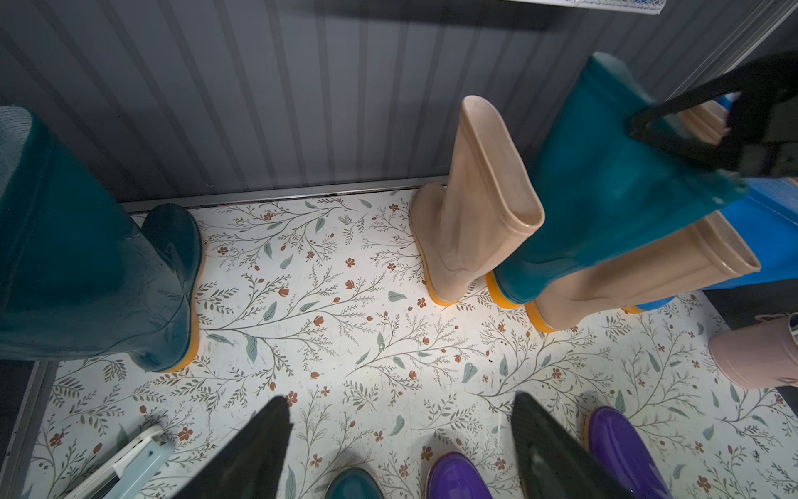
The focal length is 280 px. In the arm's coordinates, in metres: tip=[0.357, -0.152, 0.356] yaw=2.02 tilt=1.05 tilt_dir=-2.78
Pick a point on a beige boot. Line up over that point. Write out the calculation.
Beige boot: at (472, 221)
Spot straight below the gripper: (362, 431)
Error right in the picture ≈ 0.104 m
Error up in the picture ≈ 0.186 m
Picture right, in the arm's axes = (cos(yaw), sin(yaw)) = (cos(2.02), sin(2.02)) = (-0.434, 0.901)
Picture up, in the arm's axes = (-sin(yaw), cos(yaw)) = (-0.901, -0.434)
Move = error right × picture right + error up × picture up = 0.104 × (-0.434, 0.901) + 0.186 × (-0.901, -0.434) = (-0.213, 0.013) m
Goal = tip + move = (0.357, -0.152) + (-0.213, 0.013) = (0.144, -0.139) m
Length of the move = √((-0.213)² + 0.013²) = 0.213 m
Already lined up (within 0.02 m)? 0.213 ≥ 0.02, so no
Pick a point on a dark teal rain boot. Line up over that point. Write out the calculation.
Dark teal rain boot: at (619, 193)
Spot straight below the gripper: (362, 431)
Error right in the picture ≈ 0.209 m
Error up in the picture ≈ 0.166 m
Picture right, in the arm's axes = (cos(yaw), sin(yaw)) = (cos(2.02), sin(2.02)) = (-0.434, 0.901)
Picture up, in the arm's axes = (-sin(yaw), cos(yaw)) = (-0.901, -0.434)
Move = error right × picture right + error up × picture up = 0.209 × (-0.434, 0.901) + 0.166 × (-0.901, -0.434) = (-0.240, 0.116) m
Goal = tip + move = (0.357, -0.152) + (-0.240, 0.116) = (0.117, -0.036) m
Length of the move = √((-0.240)² + 0.116²) = 0.267 m
Already lined up (within 0.02 m)? 0.267 ≥ 0.02, so no
